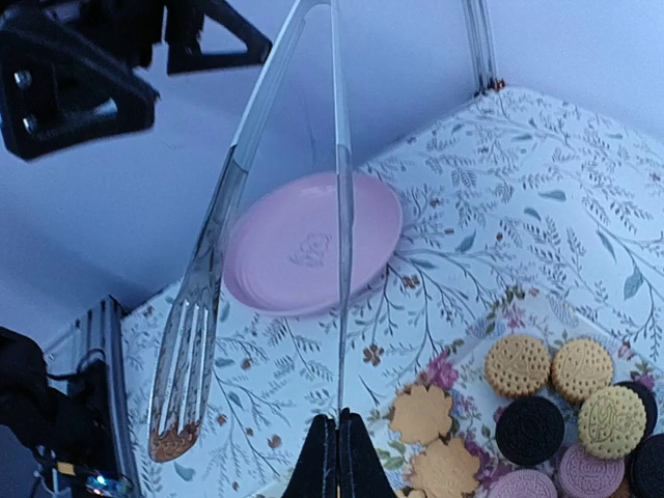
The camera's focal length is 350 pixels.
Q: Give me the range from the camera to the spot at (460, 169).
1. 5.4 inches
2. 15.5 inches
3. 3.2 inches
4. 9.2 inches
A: 2.
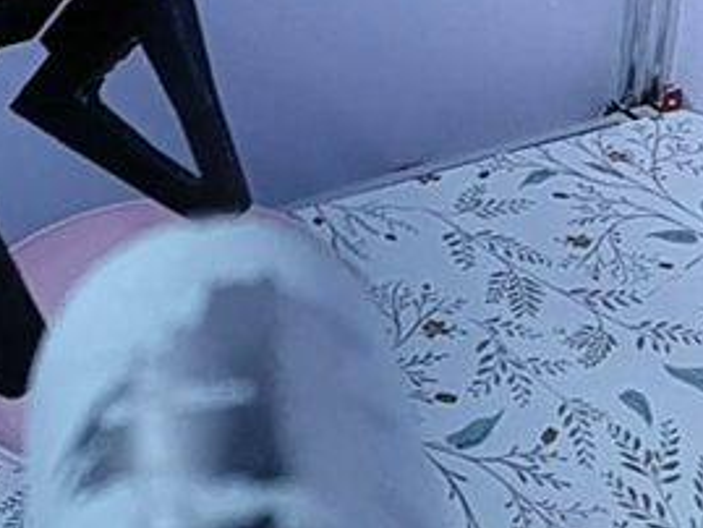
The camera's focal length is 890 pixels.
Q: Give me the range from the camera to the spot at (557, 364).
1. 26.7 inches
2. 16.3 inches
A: 2.
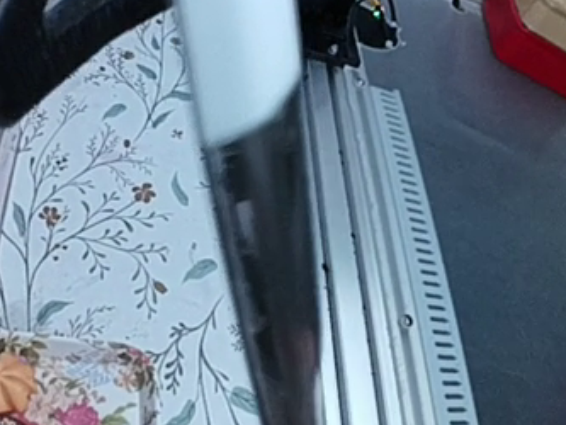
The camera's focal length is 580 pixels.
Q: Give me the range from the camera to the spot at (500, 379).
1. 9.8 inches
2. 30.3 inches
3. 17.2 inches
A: 3.
